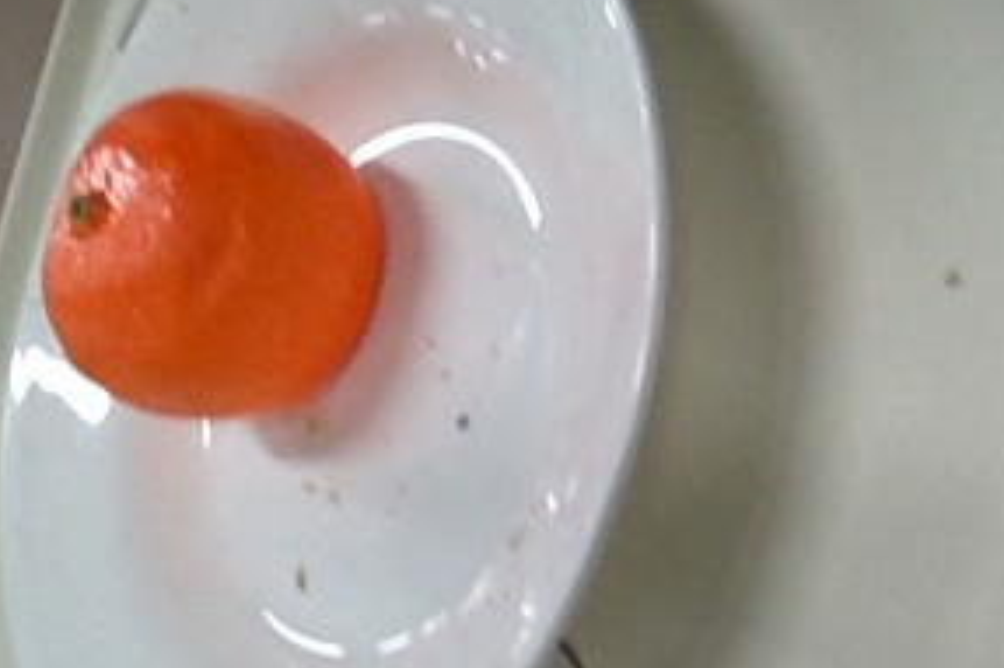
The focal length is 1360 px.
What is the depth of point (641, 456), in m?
0.266
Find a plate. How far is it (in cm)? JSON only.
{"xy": [446, 47], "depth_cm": 30.6}
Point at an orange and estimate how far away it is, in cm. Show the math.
Position in the image: (215, 250)
Endpoints: (54, 206), (370, 311)
Size in the image = √((370 - 54)² + (311 - 206)²) = 333 px
Physical size ≈ 7.0 cm
Depth = focal length · physical size / size in the image = 1360 · 7.0 / 333 = 28.6 cm
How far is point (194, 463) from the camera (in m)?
0.348
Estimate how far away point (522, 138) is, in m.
0.295
